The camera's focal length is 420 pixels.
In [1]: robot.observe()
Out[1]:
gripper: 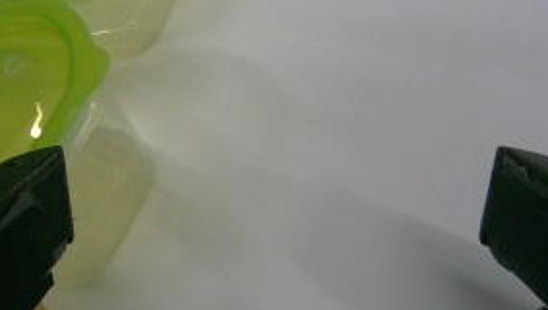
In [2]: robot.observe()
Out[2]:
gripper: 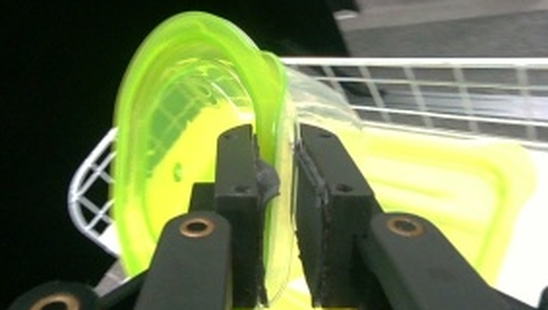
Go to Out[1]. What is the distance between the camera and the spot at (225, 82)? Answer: About 180 mm
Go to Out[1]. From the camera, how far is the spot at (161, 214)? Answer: About 160 mm
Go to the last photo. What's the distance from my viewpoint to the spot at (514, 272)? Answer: About 184 mm
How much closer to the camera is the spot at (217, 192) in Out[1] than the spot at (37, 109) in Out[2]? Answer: 885 mm
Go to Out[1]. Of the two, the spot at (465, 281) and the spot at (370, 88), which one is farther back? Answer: The spot at (370, 88)
